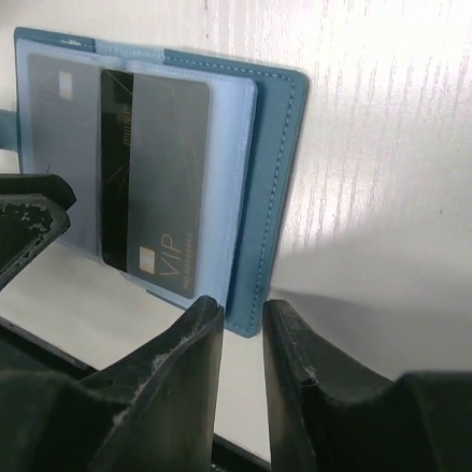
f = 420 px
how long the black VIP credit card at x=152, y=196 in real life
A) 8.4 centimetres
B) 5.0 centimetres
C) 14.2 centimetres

A) 8.4 centimetres

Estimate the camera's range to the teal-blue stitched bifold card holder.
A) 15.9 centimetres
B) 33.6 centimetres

A) 15.9 centimetres

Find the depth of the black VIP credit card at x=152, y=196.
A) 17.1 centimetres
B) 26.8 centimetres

A) 17.1 centimetres

